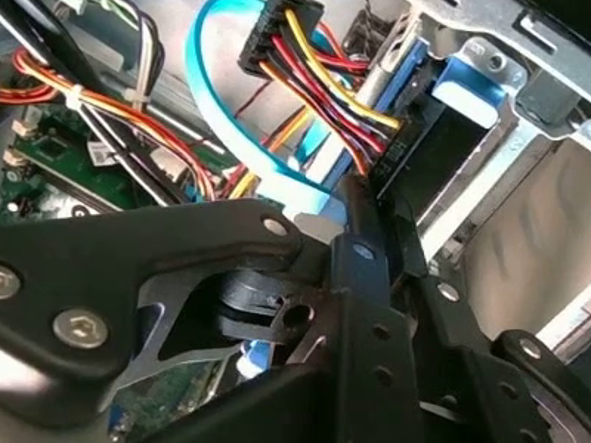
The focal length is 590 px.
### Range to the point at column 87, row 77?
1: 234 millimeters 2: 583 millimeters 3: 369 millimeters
1

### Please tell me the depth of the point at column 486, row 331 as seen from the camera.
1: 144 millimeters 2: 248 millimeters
2

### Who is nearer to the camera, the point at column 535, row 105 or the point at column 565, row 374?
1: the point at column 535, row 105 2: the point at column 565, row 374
2

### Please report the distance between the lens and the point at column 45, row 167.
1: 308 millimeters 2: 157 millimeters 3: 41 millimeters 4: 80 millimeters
1

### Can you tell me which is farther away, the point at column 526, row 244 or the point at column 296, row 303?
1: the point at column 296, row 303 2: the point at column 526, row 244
2

